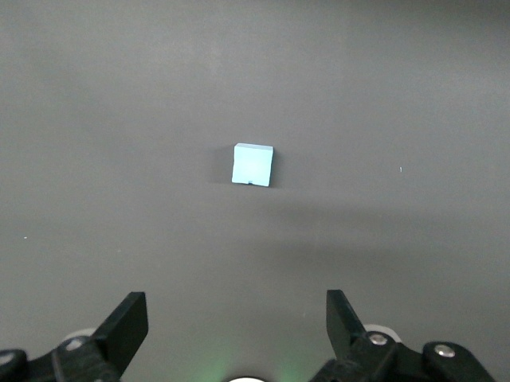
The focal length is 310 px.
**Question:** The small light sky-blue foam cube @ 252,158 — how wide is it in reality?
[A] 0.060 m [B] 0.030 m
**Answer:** A

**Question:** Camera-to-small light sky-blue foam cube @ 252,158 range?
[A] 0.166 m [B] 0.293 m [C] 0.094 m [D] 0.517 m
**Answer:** D

